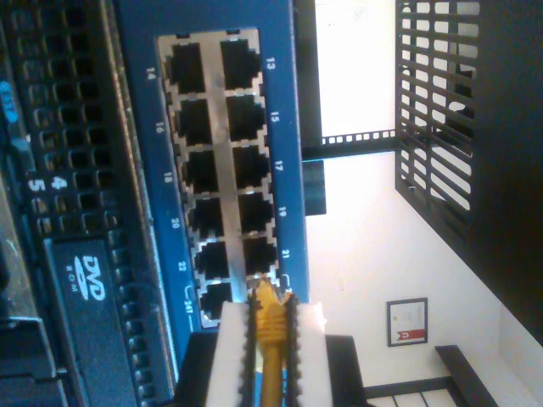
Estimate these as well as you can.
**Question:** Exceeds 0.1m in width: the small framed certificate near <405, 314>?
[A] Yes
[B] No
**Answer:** A

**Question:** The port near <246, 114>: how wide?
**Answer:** 0.01m

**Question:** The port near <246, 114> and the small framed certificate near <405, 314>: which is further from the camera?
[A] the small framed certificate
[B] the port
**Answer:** A

